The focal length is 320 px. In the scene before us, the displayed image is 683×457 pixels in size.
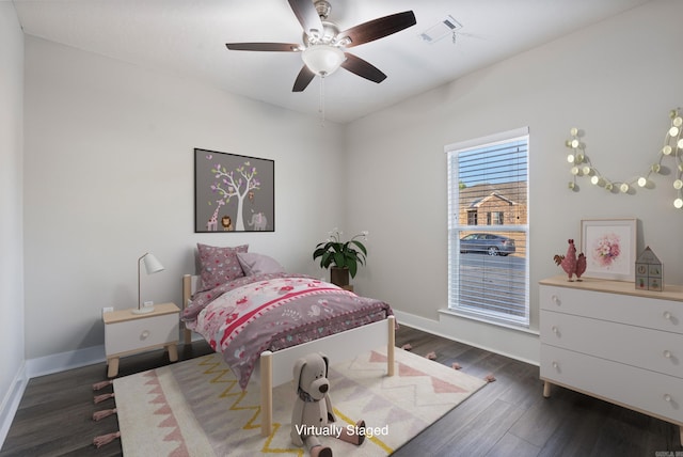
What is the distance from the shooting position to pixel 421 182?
3.69 metres

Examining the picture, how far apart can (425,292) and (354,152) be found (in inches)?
86.3

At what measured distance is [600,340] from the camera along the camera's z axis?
6.61 feet

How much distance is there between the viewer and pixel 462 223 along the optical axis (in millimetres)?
3373

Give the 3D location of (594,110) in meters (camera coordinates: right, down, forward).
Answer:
(1.94, -0.90, 2.43)

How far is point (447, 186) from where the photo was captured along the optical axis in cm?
342

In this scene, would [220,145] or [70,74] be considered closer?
[70,74]

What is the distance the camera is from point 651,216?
7.18 ft

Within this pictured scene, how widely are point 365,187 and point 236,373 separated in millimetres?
3079

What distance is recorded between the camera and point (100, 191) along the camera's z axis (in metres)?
2.86

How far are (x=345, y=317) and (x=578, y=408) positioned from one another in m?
1.61

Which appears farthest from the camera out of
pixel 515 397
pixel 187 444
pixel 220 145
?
pixel 220 145

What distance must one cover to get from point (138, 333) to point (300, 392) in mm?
1700

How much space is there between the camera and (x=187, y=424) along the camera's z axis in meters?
1.89

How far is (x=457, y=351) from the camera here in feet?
9.90

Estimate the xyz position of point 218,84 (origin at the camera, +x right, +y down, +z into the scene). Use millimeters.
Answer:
(-1331, -1549, 3432)

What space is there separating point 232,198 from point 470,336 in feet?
9.66

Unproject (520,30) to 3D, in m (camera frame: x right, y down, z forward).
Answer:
(1.40, -1.55, 2.49)

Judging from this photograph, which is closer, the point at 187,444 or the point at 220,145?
the point at 187,444

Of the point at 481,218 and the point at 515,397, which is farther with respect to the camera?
the point at 481,218

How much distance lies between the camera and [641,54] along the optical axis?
224 centimetres

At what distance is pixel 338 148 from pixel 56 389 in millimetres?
3920

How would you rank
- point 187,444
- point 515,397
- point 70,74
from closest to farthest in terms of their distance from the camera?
point 187,444 < point 515,397 < point 70,74
